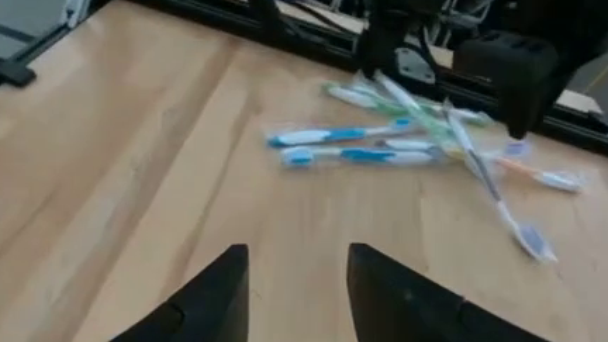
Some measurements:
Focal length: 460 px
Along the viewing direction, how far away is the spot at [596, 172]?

0.608 m

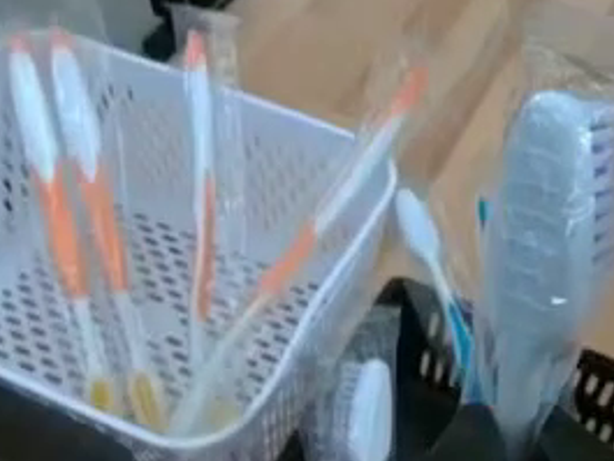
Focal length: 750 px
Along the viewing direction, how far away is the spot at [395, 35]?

0.493 m

